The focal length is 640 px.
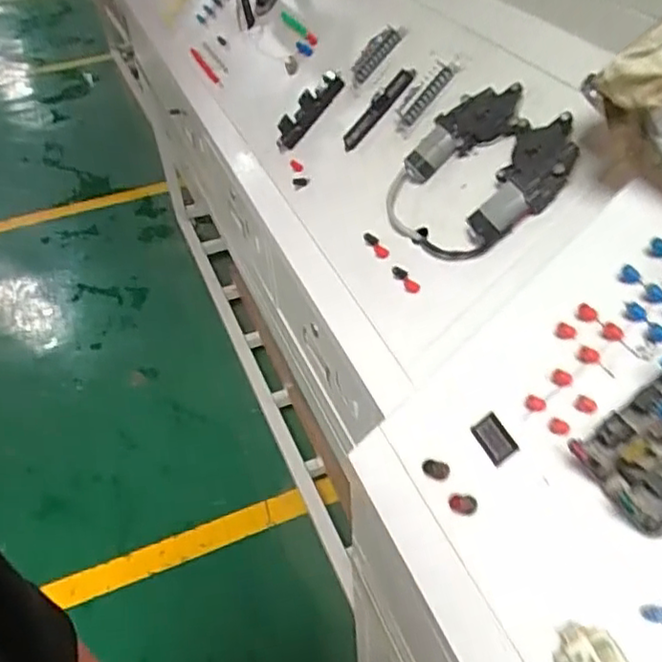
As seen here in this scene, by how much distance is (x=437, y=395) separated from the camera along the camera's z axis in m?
0.661

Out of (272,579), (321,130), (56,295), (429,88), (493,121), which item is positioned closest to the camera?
(493,121)

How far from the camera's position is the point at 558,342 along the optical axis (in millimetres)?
594

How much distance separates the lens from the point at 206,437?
2.043 metres

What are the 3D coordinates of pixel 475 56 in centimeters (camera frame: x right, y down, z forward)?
(19.3, -36.4, 85.5)

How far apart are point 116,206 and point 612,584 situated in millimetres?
2427

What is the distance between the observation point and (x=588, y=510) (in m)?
0.530

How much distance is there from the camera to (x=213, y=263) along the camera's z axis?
91.46 inches

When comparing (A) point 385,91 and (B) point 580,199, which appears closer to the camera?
(B) point 580,199

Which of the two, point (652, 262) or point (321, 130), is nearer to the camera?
point (652, 262)

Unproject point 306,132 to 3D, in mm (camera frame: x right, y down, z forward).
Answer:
(-39, -315, 1020)

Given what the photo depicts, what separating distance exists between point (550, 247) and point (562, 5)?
0.548 meters

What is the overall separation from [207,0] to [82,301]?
1.337 meters

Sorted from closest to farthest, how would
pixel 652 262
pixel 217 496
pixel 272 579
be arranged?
pixel 652 262
pixel 272 579
pixel 217 496

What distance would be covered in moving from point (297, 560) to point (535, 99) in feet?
4.390

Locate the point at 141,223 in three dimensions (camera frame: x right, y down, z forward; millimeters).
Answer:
(-750, -425, 2542)

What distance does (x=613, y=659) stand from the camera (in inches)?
18.32

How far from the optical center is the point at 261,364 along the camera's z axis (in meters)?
2.118

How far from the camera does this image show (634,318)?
553 mm

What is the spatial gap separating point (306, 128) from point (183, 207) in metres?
1.679

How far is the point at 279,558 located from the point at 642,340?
4.496ft

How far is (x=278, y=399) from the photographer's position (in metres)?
1.829

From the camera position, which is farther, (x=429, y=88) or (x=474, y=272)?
(x=429, y=88)
